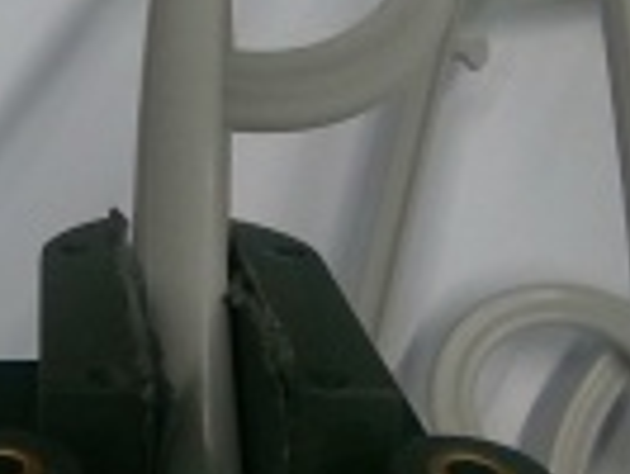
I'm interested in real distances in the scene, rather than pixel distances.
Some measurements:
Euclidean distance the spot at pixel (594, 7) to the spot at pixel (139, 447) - 11.5 inches.
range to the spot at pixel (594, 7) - 13.5 inches.
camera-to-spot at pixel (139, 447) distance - 3.1 inches.
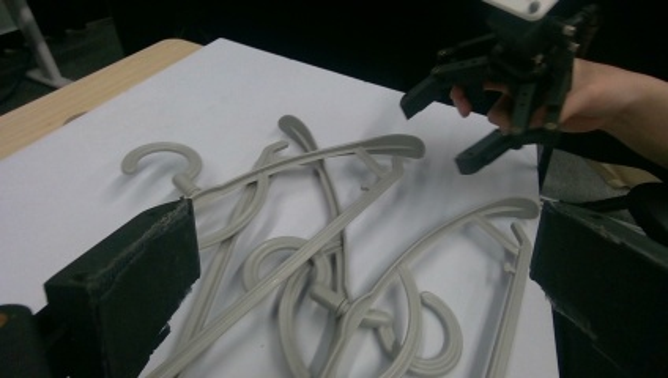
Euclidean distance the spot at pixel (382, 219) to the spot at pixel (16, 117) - 16.7 inches.
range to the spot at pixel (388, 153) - 14.9 inches.
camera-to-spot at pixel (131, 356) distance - 2.5 inches.
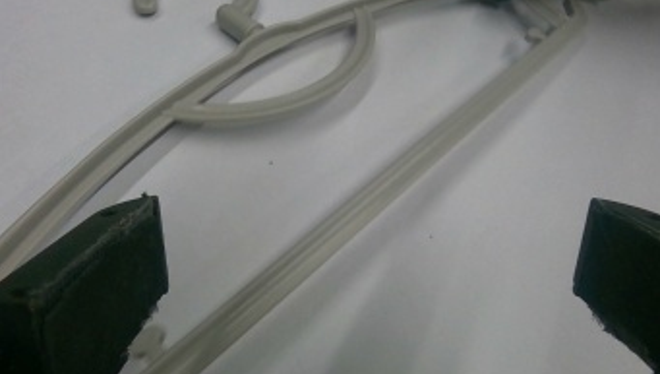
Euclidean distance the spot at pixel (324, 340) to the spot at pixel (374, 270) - 1.2 inches.
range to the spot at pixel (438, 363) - 5.6 inches.
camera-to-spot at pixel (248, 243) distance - 6.2 inches.
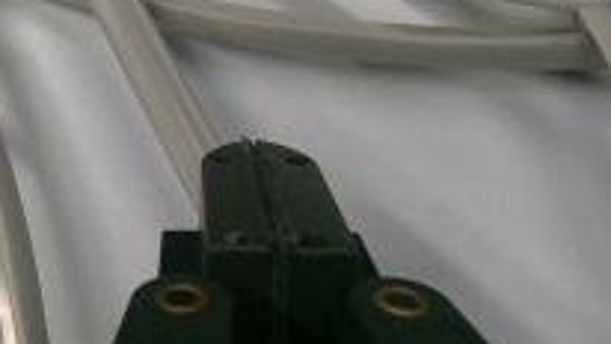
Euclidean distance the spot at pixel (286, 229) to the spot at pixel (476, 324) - 2.9 inches.
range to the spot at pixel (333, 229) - 3.2 inches.
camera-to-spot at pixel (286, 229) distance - 3.2 inches.
